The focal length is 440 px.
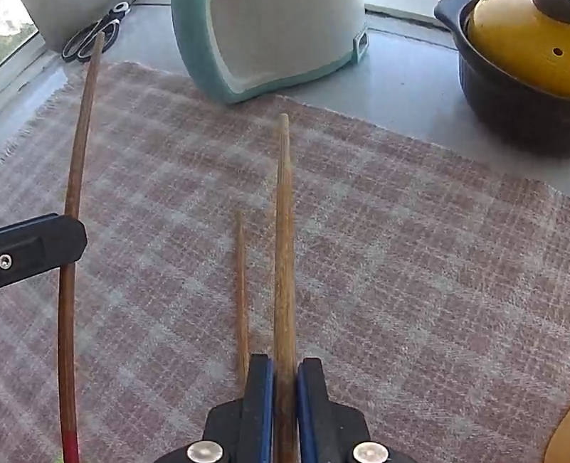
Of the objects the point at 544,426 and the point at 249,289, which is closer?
the point at 544,426

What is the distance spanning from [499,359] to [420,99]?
235 millimetres

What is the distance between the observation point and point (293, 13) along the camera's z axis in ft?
1.079

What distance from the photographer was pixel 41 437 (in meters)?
0.251

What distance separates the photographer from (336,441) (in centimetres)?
8.3

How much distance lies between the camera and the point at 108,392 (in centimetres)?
26.3

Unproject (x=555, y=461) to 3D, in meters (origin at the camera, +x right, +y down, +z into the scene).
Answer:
(0.145, 0.119, 0.176)

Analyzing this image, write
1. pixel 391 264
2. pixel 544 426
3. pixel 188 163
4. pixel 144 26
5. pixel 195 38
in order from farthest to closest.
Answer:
pixel 144 26 > pixel 188 163 > pixel 195 38 > pixel 391 264 > pixel 544 426

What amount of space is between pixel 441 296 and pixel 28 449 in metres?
0.305

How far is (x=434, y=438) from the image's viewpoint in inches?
8.49

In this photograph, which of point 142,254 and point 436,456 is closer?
point 436,456

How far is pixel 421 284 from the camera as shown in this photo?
26.8cm

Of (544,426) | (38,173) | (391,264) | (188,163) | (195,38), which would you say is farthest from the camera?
(38,173)

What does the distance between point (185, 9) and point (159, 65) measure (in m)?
0.195

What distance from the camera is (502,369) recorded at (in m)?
0.228

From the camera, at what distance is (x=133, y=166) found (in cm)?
37.6

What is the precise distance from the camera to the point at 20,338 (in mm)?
299

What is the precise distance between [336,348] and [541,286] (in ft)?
0.465

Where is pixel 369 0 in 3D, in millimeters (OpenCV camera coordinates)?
(96, -263, 441)

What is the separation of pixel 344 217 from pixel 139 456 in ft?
0.693

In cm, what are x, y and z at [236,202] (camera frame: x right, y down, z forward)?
(-3.7, -2.2, 33.0)

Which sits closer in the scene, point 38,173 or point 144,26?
point 38,173

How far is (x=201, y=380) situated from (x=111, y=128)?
0.923 feet
